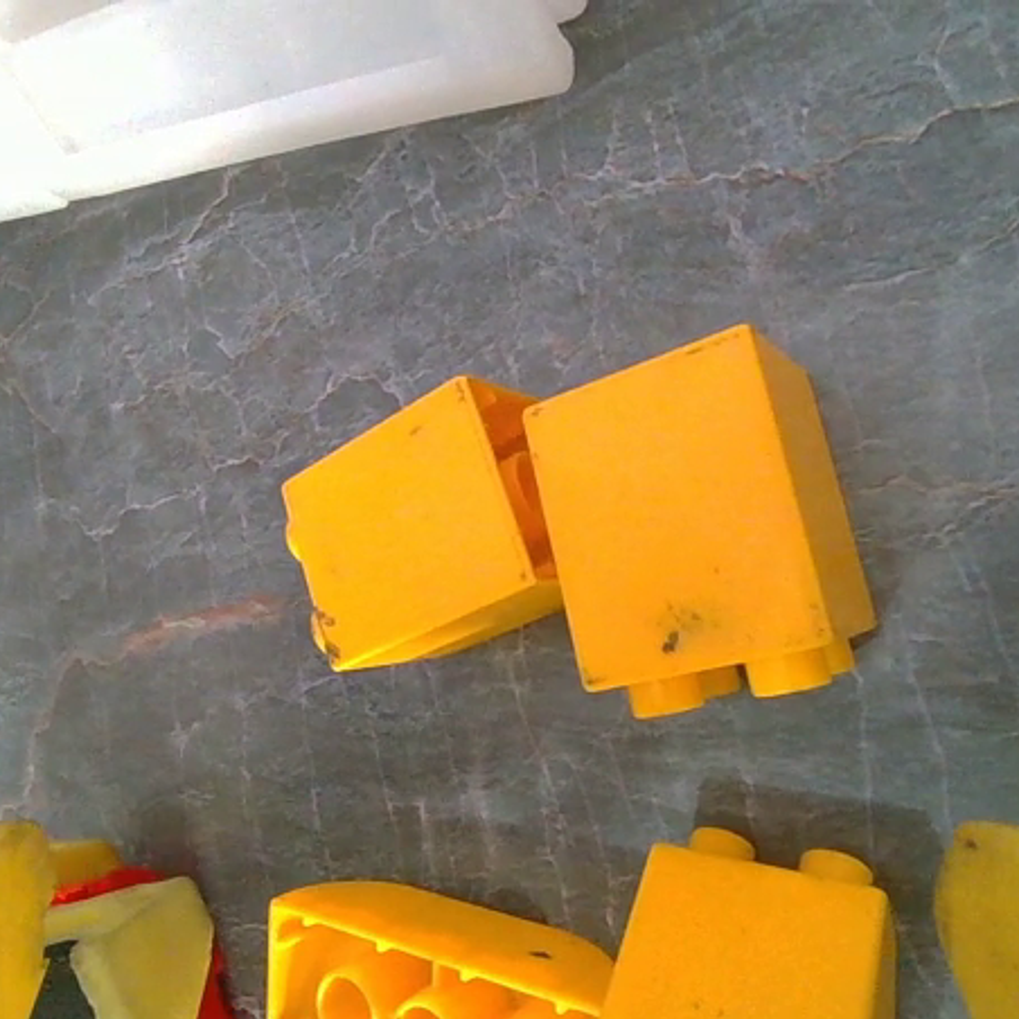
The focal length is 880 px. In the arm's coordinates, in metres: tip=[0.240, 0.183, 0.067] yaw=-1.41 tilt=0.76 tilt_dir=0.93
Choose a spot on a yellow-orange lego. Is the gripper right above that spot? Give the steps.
Yellow-orange lego: at (418, 539)
Spot straight below the gripper: (683, 779)
Gap right in the picture: about -0.027 m
Gap up in the picture: about 0.036 m
Picture right, in the arm's axes = (cos(yaw), sin(yaw)) = (cos(-1.41), sin(-1.41)) = (0.160, -0.987)
Picture up, in the arm's axes = (-sin(yaw), cos(yaw)) = (0.987, 0.160)
Move = gap right * picture right + gap up * picture up = -0.027 * (0.160, -0.987) + 0.036 * (0.987, 0.160) = (0.031, 0.032) m
Target = tip + move = (0.240, 0.183) + (0.031, 0.032) = (0.271, 0.215) m
Distance to move = sqrt(0.031^2 + 0.032^2) = 0.045 m
Lined up (within 0.02 m)? 0.045 >= 0.02, so no
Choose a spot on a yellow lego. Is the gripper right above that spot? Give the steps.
Yellow lego: at (702, 542)
Spot straight below the gripper: (683, 779)
Gap right in the picture: about 0.015 m
Gap up in the picture: about 0.035 m
Picture right, in the arm's axes = (cos(yaw), sin(yaw)) = (cos(-1.41), sin(-1.41)) = (0.160, -0.987)
Picture up, in the arm's axes = (-sin(yaw), cos(yaw)) = (0.987, 0.160)
Move = gap right * picture right + gap up * picture up = 0.015 * (0.160, -0.987) + 0.035 * (0.987, 0.160) = (0.037, -0.009) m
Target = tip + move = (0.240, 0.183) + (0.037, -0.009) = (0.277, 0.174) m
Distance to move = sqrt(0.037^2 + (-0.009)^2) = 0.038 m
Lined up (within 0.02 m)? 0.038 >= 0.02, so no
